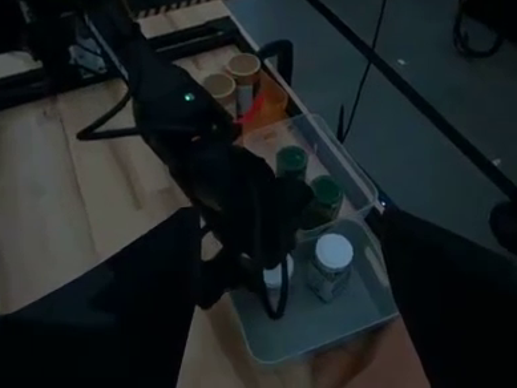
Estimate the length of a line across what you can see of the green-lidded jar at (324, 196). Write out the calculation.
Real size ~ 7.1 cm
Endpoints: (319, 225), (329, 177)
Apparent size = sqrt((329 - 319)**2 + (225 - 177)**2) = 49 px
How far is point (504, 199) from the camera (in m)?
1.674
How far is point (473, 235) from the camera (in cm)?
158.0
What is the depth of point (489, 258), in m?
0.076
